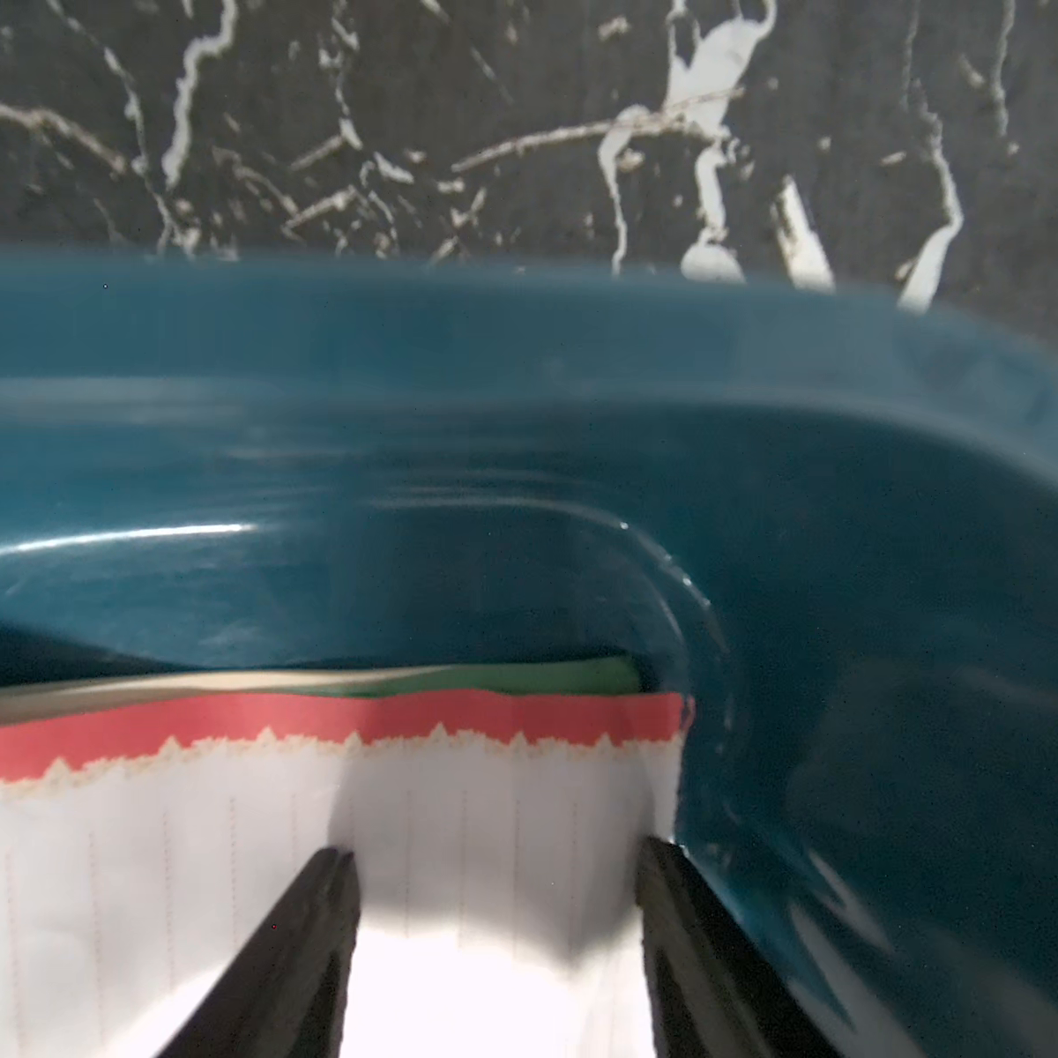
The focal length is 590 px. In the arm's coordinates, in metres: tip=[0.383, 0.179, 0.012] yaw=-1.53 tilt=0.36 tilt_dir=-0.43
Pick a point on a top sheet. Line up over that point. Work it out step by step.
Top sheet: at (138, 842)
Where the gripper would land: (504, 874)
Gap right in the picture ≈ -0.050 m
Gap up in the picture ≈ 0.016 m
Picture right, in the arm's axes = (cos(yaw), sin(yaw)) = (cos(-1.53), sin(-1.53)) = (0.041, -0.999)
Picture up, in the arm's axes = (-sin(yaw), cos(yaw)) = (0.999, 0.041)
Move = gap right * picture right + gap up * picture up = -0.050 * (0.041, -0.999) + 0.016 * (0.999, 0.041) = (0.014, 0.051) m
Goal = tip + move = (0.383, 0.179) + (0.014, 0.051) = (0.397, 0.230) m
Distance to move = sqrt(0.014^2 + 0.051^2) = 0.053 m
Lined up before the move (within 0.02 m)? 0.053 >= 0.02, so no
